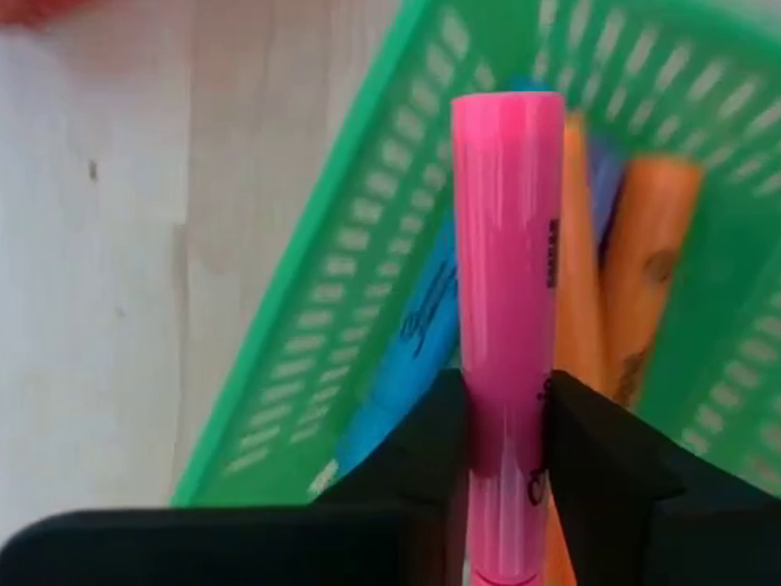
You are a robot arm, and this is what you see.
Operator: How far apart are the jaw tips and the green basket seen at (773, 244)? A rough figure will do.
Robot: 89 mm.
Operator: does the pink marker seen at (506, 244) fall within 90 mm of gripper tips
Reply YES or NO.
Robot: YES.
